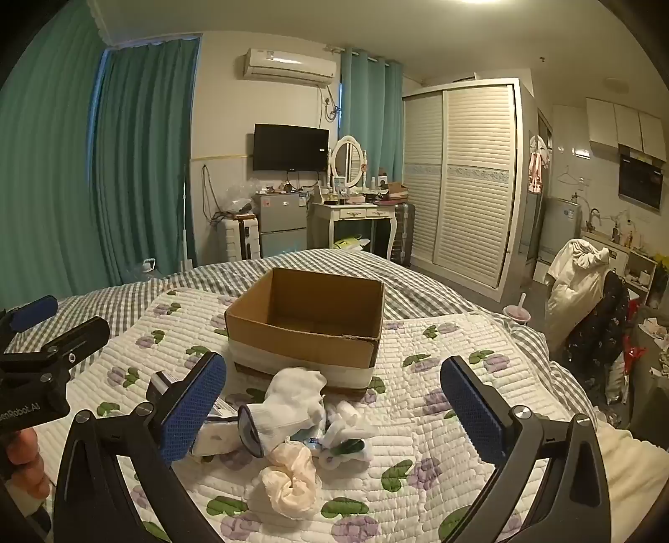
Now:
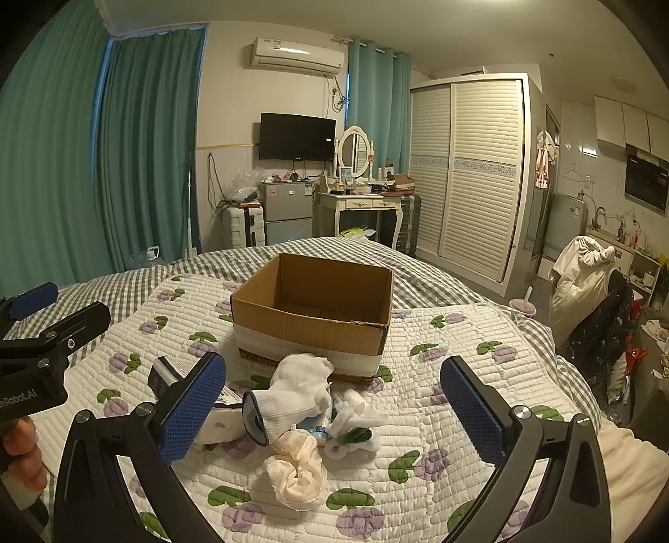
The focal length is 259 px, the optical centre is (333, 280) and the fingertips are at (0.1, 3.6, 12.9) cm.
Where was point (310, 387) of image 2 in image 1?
[303, 400]
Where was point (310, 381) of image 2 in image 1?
[304, 395]
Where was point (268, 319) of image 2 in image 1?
[262, 334]
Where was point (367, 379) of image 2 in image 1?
[360, 390]
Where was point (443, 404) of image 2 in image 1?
[435, 414]
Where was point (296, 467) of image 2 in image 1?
[291, 477]
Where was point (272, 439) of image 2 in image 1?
[267, 451]
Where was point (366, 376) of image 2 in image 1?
[358, 388]
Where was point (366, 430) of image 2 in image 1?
[359, 441]
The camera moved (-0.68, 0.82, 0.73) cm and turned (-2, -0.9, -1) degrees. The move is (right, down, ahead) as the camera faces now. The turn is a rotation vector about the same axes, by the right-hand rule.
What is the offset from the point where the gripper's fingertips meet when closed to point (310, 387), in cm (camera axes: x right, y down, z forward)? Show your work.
Match in image 1: (303, 400)
Lens distortion: small
Without the rotation = (303, 400) rotated by (2, 0.9, 1) degrees = (306, 388)
Shift in x = 306 - 310 = -4 px, too small to triangulate
Depth: about 26.4 cm
Right of the camera: about -2.6 cm
Down from the camera: about 11.7 cm
From the fingertips = (right, down, depth) - fingertips = (-2.6, 11.7, 26.4) - (0.1, 3.6, 12.9) = (-2.7, 8.1, 13.5) cm
Is that point where the fingertips would close? no
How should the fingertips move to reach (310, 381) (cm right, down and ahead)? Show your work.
Match in image 1: (304, 395)
Lens distortion: small
Without the rotation = (304, 395) rotated by (2, 0.9, 1) degrees = (307, 384)
Shift in x = 307 - 310 = -3 px, too small to triangulate
Depth: about 26.9 cm
Right of the camera: about -2.5 cm
Down from the camera: about 11.2 cm
From the fingertips = (right, down, depth) - fingertips = (-2.5, 11.2, 26.9) - (0.1, 3.6, 12.9) = (-2.6, 7.6, 14.0) cm
Is that point where the fingertips would close? no
